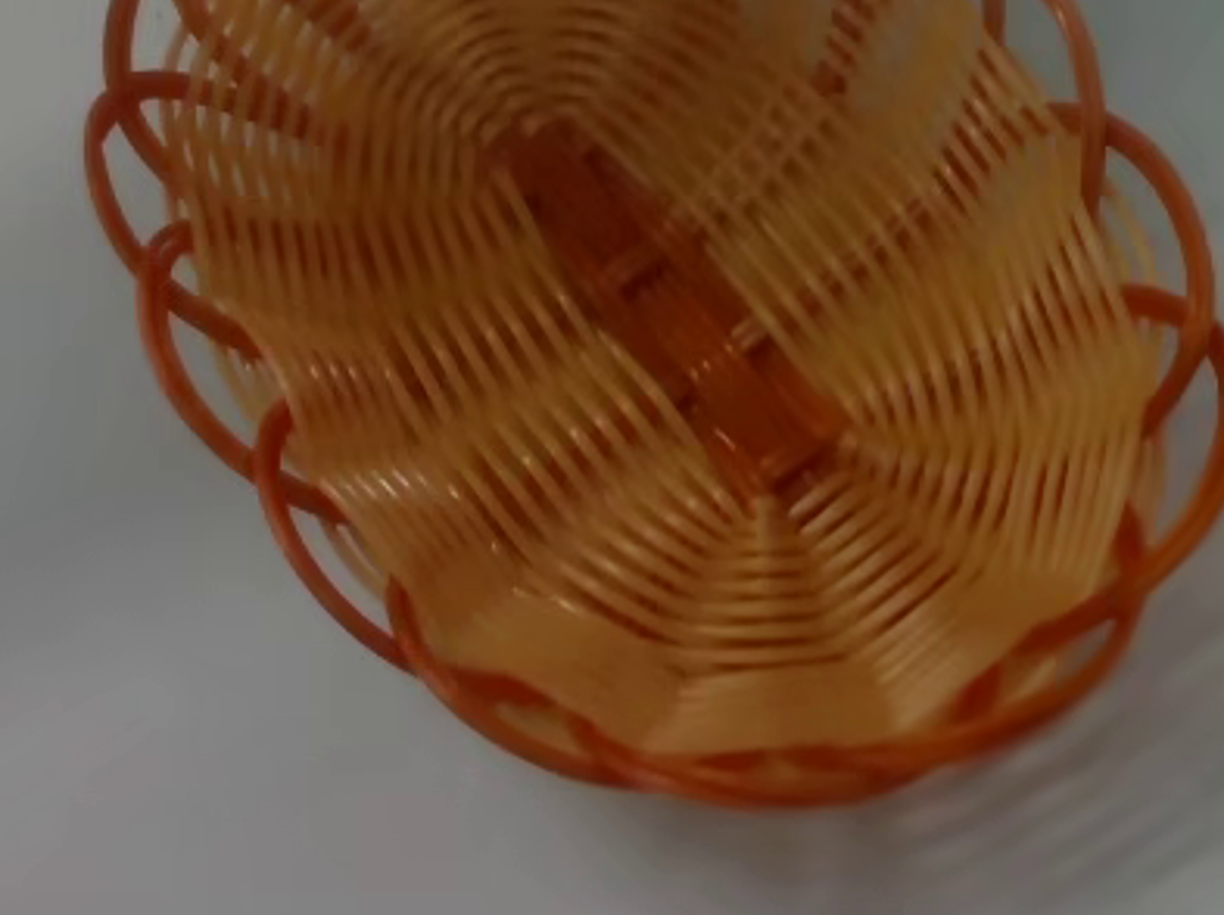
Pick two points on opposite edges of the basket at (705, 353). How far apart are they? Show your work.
Physical span ≈ 12.1 cm
Edge pixels: (260, 491), (1075, 9)
Span in the image = √((1075 − 260)² + (491 − 9)²) = 947 px
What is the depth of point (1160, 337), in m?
0.233
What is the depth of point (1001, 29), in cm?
27.0
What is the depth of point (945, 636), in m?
0.230
